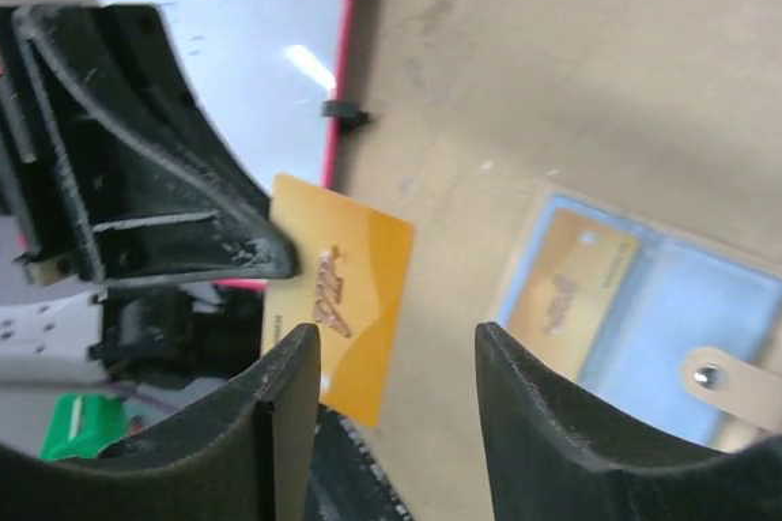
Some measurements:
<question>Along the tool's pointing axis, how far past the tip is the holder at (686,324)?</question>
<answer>About 0.070 metres.</answer>
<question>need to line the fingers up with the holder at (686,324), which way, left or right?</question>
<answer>Right.</answer>
